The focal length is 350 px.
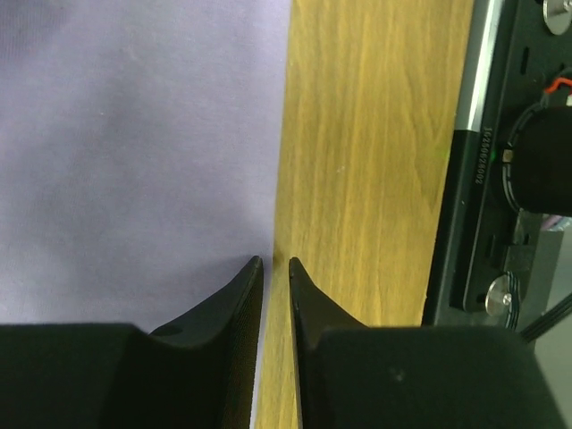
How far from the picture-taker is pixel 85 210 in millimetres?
117

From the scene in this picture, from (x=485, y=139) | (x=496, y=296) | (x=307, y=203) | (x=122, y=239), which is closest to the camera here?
(x=122, y=239)

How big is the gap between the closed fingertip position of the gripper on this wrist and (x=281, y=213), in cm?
2.2

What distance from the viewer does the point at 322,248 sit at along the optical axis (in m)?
0.167

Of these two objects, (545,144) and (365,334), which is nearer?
(365,334)

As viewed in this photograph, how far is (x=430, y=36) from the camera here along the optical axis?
0.175m

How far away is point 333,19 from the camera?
14.8 centimetres

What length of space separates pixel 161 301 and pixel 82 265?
0.031m

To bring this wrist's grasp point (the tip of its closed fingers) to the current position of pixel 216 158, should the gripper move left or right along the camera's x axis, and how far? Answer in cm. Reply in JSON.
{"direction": "left", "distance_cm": 2.1}

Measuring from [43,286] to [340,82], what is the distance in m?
0.140

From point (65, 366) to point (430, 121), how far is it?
0.193 metres

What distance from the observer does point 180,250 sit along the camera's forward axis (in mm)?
135

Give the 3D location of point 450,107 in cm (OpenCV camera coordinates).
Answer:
(8.9, -6.1, 19.0)

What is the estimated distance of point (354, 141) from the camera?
165mm

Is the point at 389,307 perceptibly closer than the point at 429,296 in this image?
Yes

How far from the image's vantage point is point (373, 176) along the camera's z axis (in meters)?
0.174

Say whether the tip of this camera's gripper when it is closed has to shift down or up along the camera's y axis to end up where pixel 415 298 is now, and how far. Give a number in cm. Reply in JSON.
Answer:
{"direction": "down", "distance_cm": 2.9}

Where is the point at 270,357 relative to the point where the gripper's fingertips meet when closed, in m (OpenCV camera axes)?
(-0.002, 0.046, 0.015)

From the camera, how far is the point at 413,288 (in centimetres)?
20.3

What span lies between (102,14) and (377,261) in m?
0.157

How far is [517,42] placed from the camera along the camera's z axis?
19.4cm

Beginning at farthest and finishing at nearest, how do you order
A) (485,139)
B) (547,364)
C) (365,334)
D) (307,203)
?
(547,364) → (485,139) → (307,203) → (365,334)

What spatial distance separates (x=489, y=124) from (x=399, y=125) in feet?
0.216

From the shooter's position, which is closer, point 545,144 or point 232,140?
point 232,140

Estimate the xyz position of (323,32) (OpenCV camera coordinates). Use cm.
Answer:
(1.5, -7.9, 14.7)

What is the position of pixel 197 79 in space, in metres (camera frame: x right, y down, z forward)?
(-0.033, -0.051, 0.127)
